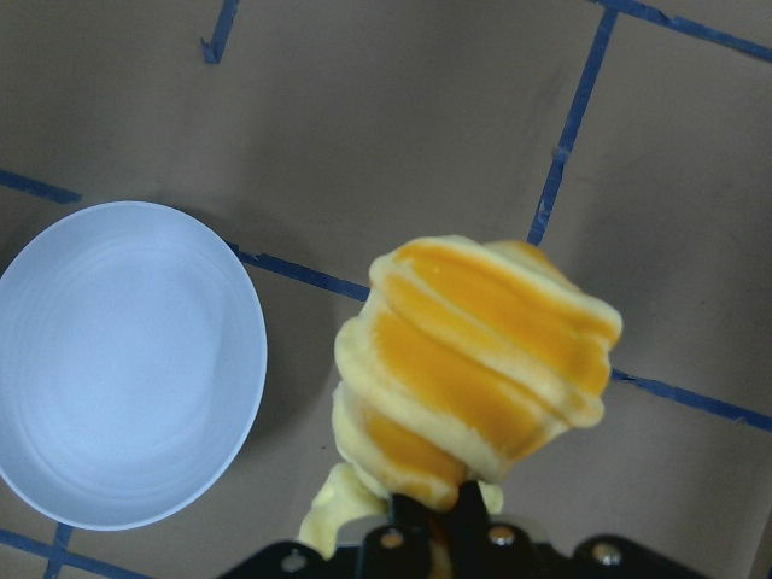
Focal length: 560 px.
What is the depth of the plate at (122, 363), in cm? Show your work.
Physical size: about 20.4 cm
Edges: (133, 202), (133, 527)
Apparent size = 527 - 202 = 325 px
Distance = focal length * physical size / apparent size = 560 * 20.4 / 325 = 35.2 cm
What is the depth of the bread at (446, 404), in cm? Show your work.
Physical size: about 6.8 cm
Edges: (339, 384), (570, 429)
Apparent size = sqrt((570 - 339)^2 + (429 - 384)^2) = 235 px
Distance = focal length * physical size / apparent size = 560 * 6.8 / 235 = 16.2 cm
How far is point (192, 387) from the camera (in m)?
0.38
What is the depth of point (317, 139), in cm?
37.5
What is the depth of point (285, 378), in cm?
38.4
